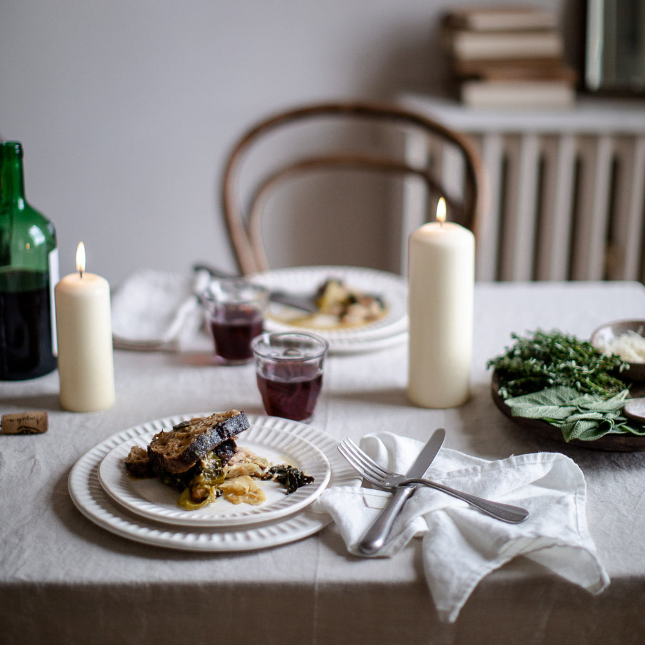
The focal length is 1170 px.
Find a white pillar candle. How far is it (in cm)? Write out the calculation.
Location: (440, 313)
Endpoints: (438, 406), (442, 199)
Size in the image = sqrt((442 - 438)^2 + (406 - 199)^2) = 207 px
Actual size: about 23.2 cm
Distance = focal length * actual size / size in the image = 1170 * 23.2 / 207 = 131.1 cm
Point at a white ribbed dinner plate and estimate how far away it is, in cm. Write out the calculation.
Location: (201, 536)
Endpoints: (73, 501), (354, 480)
Size in the image = sqrt((354 - 73)^2 + (501 - 480)^2) = 282 px
Actual size: about 25.6 cm
Distance = focal length * actual size / size in the image = 1170 * 25.6 / 282 = 106.2 cm
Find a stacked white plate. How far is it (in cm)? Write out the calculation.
Location: (219, 516)
Endpoints: (72, 499), (355, 478)
Size in the image = sqrt((355 - 72)^2 + (499 - 478)^2) = 284 px
Actual size: about 26.3 cm
Distance = focal length * actual size / size in the image = 1170 * 26.3 / 284 = 108.3 cm
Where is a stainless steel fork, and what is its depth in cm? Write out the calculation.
Location: (401, 480)
Endpoints: (338, 450), (525, 518)
Size in the image = sqrt((525 - 338)^2 + (518 - 450)^2) = 199 px
Actual size: about 19.0 cm
Distance = focal length * actual size / size in the image = 1170 * 19.0 / 199 = 111.7 cm
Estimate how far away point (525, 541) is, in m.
1.013
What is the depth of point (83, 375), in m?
1.313
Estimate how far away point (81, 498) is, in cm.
109.4
